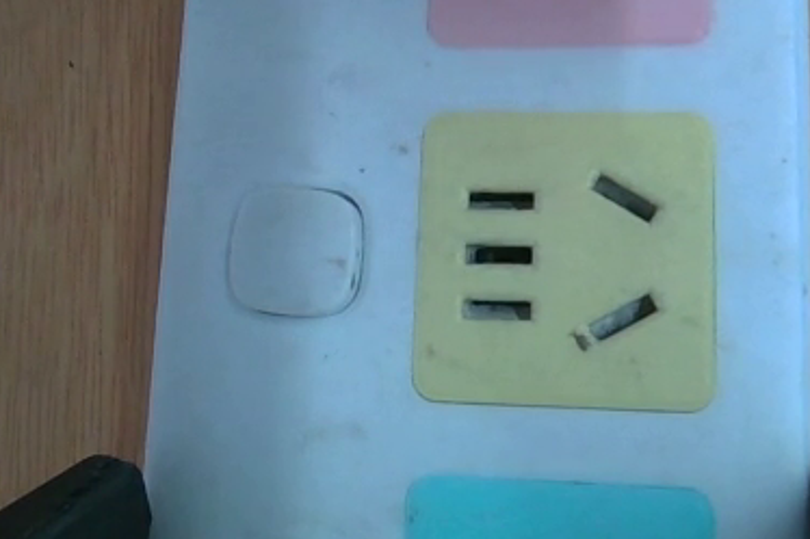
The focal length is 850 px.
Robot: what's my move to the socket seen at 566,226 in my own frame, on all axes? Answer: right by 0.4 inches, up by 1.1 inches, forward by 0.6 inches
